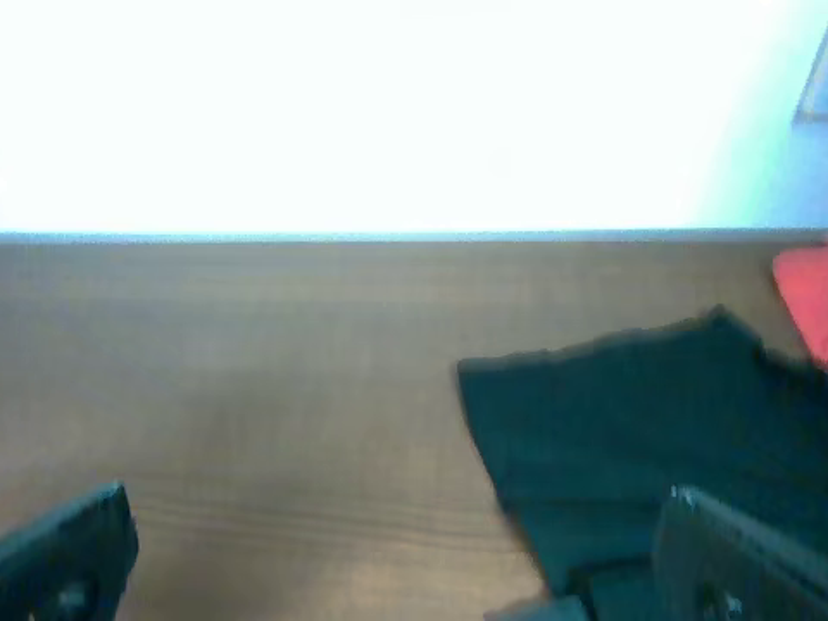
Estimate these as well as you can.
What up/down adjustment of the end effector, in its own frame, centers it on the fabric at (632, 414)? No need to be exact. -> down: 8 inches
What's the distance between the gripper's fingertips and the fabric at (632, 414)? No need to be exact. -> 16 inches
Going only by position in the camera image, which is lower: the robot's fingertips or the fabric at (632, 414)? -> the robot's fingertips
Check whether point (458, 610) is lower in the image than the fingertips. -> yes
